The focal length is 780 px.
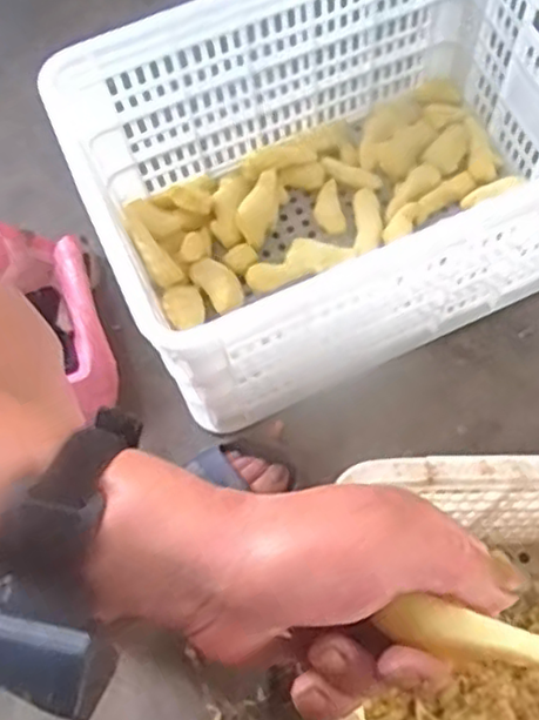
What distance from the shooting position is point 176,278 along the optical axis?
89.7 cm

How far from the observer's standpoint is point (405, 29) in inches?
34.17

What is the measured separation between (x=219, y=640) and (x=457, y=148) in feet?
2.480

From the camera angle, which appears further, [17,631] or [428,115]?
[428,115]

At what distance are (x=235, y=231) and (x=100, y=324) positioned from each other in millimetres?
191

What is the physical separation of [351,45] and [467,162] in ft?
0.660

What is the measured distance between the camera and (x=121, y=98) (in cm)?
79.3

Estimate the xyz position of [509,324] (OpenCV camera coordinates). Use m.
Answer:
(0.279, -0.041, 0.886)

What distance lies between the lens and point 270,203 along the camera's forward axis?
0.901 meters

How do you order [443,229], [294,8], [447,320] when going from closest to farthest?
[443,229] < [294,8] < [447,320]

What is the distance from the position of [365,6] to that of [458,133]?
19.9cm

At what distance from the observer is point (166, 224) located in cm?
90.8

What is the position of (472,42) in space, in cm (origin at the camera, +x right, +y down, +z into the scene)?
(23.8, -37.2, 87.8)

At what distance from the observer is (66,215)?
1.011 metres

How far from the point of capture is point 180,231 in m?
0.910

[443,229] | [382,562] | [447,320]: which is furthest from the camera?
[447,320]

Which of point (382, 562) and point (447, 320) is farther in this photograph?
point (447, 320)

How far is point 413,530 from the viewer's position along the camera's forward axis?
1.002 feet

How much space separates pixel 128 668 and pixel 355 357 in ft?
1.274

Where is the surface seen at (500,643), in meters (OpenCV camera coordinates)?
(0.091, 0.110, 0.305)

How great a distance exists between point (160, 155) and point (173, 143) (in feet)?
0.070

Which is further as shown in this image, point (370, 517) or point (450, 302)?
point (450, 302)

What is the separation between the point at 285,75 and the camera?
866mm
